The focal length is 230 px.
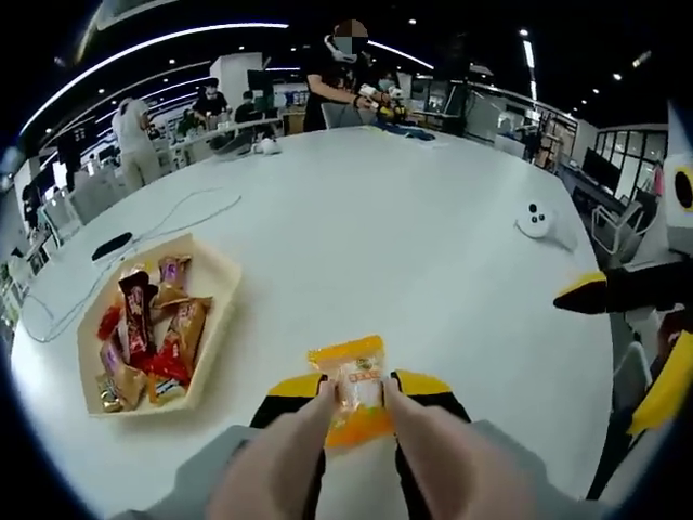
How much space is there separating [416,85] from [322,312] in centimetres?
648.3

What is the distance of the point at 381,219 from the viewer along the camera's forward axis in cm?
29.2

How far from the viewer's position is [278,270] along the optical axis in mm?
215

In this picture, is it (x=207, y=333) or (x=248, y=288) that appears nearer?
(x=207, y=333)

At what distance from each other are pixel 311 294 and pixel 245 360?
7.9cm

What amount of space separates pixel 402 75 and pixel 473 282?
6679mm

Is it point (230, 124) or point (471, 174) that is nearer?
point (471, 174)

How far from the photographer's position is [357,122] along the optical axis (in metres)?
1.20

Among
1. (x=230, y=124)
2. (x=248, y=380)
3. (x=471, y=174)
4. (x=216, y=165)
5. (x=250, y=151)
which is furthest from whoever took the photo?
(x=230, y=124)

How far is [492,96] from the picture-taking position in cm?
362.5

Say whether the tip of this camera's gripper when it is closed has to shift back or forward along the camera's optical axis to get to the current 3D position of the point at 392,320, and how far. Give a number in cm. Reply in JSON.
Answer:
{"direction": "forward", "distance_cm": 4.9}

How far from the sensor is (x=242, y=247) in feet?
0.80

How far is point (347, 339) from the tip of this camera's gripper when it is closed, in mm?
36

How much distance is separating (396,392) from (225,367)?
0.12 metres

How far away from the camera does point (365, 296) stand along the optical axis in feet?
0.63

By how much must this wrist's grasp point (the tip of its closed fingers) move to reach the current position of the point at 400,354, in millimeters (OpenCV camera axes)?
(35, 11, 26)

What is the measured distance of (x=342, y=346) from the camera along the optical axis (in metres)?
0.14

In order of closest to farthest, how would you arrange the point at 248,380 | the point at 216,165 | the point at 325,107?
1. the point at 248,380
2. the point at 216,165
3. the point at 325,107

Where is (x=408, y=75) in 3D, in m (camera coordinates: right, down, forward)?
(1.440, -5.023, 4.327)

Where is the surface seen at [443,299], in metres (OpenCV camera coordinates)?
(0.079, 0.029, 0.190)

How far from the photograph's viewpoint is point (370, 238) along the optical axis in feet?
0.84

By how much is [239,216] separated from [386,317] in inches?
10.07

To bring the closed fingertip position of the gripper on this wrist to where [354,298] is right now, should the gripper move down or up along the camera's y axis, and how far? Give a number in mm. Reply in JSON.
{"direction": "up", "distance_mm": 24}

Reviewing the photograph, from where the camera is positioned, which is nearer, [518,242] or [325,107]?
[518,242]

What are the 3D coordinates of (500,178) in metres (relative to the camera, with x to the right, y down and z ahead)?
(0.417, -0.251, 0.518)

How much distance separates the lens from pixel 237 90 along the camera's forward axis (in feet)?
10.72

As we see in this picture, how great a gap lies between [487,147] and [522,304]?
123.5cm
